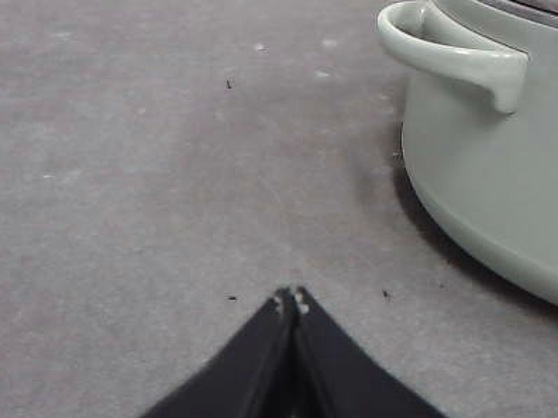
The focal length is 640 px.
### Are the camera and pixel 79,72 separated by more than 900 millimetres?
no

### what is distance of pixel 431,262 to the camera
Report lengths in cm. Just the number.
32.9

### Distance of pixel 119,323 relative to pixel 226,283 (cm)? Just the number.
5.4

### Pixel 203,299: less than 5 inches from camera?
no

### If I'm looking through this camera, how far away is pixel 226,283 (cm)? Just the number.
31.9

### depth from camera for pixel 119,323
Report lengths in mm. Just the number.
299

